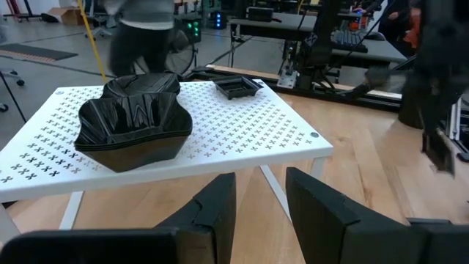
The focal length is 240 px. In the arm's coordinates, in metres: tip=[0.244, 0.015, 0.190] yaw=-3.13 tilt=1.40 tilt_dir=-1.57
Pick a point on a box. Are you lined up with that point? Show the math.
Box: at (169, 139)
Going straight down, the gripper lands: below the picture
Gap right in the picture: about -0.060 m
Gap up in the picture: about 0.074 m
Picture right, in the arm's axes = (cos(yaw), sin(yaw)) = (cos(-3.13), sin(-3.13)) = (-1.000, -0.012)
Picture up, in the arm's axes = (-sin(yaw), cos(yaw)) = (0.012, -1.000)
Move = gap right * picture right + gap up * picture up = -0.060 * (-1.000, -0.012) + 0.074 * (0.012, -1.000) = (0.061, -0.073) m
Goal = tip + move = (0.244, 0.015) + (0.061, -0.073) = (0.305, -0.058) m
Length of the move = sqrt(0.061^2 + (-0.073)^2) = 0.095 m
Lined up (within 0.02 m)? 0.095 >= 0.02, so no
